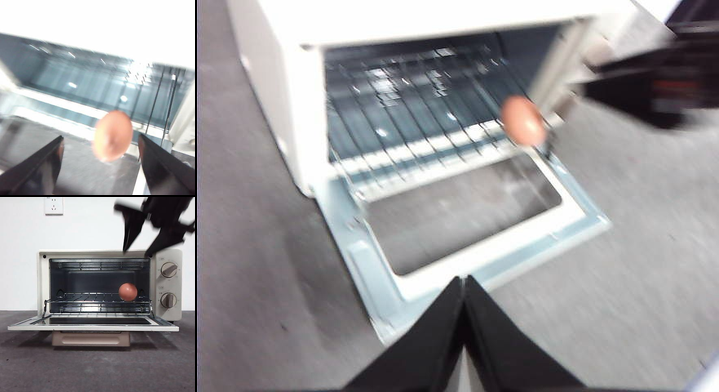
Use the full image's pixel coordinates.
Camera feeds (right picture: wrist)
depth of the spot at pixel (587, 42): 40.0 cm
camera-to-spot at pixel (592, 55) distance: 41.1 cm
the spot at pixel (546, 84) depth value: 43.8 cm
